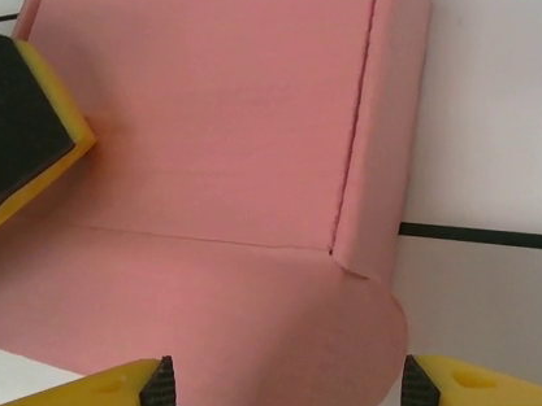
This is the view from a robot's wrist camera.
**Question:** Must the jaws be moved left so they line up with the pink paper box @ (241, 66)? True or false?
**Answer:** True.

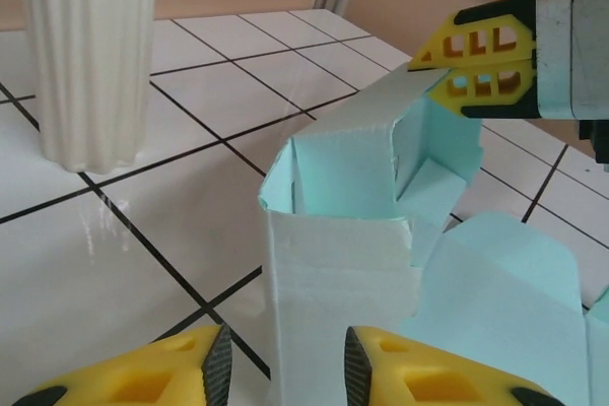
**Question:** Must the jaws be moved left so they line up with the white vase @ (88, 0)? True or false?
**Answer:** True.

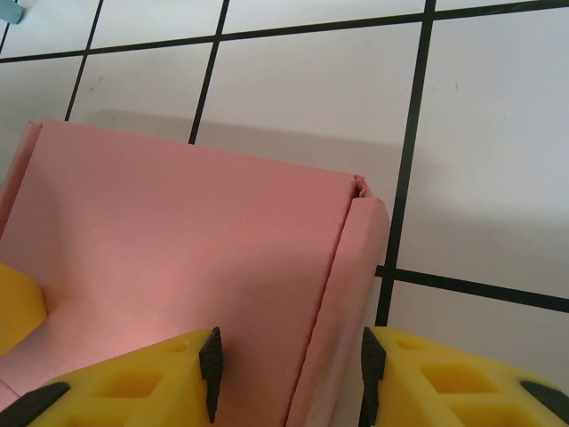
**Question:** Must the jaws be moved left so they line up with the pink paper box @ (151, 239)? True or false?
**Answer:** True.

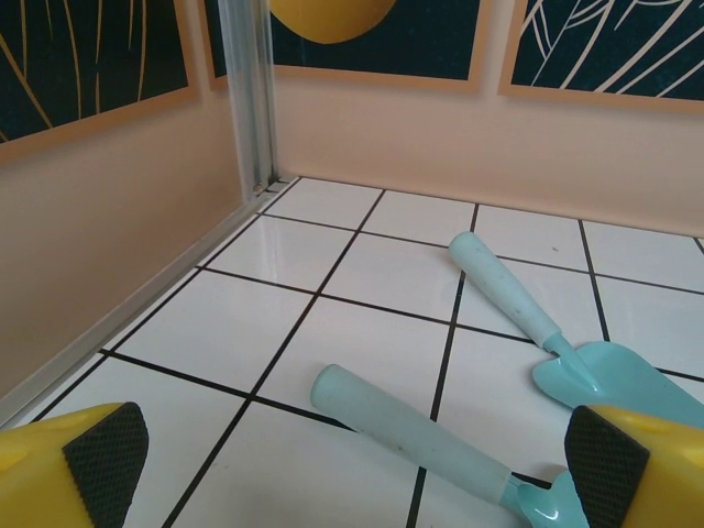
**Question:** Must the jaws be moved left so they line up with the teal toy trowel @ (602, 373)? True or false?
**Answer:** False.

